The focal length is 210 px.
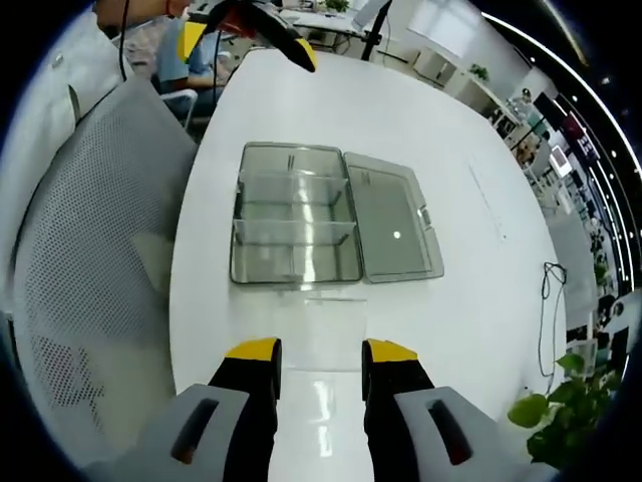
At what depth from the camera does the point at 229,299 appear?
0.192 metres

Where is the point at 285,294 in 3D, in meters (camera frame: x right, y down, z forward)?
(-0.037, 0.049, 0.207)

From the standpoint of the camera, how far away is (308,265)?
0.733 feet

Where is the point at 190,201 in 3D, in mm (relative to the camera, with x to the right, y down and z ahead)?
(-160, -54, 219)

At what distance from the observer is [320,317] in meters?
0.207

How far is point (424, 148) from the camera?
0.372 metres

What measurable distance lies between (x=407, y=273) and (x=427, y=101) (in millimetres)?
632

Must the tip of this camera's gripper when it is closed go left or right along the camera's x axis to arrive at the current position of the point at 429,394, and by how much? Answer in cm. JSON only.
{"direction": "right", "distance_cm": 3.3}

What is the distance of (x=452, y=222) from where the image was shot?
307 mm

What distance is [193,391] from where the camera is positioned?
4.8cm

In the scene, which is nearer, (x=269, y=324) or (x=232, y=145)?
(x=269, y=324)

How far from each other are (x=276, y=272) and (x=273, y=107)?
296mm

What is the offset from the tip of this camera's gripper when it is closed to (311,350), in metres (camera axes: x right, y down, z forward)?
(-0.014, 0.042, 0.067)

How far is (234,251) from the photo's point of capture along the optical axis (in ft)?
0.553

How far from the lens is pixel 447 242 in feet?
0.942

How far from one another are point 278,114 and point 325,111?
0.295 feet

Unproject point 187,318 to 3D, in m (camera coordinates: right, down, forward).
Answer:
(-0.135, 0.073, 0.173)

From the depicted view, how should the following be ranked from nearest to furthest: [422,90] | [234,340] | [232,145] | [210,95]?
[234,340] < [232,145] < [422,90] < [210,95]

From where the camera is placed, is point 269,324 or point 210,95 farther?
point 210,95

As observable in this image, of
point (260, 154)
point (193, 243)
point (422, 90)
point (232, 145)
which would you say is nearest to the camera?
point (193, 243)

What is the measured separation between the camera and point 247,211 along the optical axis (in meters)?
0.230

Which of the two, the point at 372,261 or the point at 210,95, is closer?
the point at 372,261

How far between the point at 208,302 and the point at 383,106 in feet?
1.667

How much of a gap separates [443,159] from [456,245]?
0.697 feet

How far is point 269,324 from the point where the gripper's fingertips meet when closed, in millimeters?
89

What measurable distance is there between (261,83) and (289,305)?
1.458ft

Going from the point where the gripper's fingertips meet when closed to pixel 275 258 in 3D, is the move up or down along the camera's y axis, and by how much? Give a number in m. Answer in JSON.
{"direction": "up", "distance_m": 0.049}
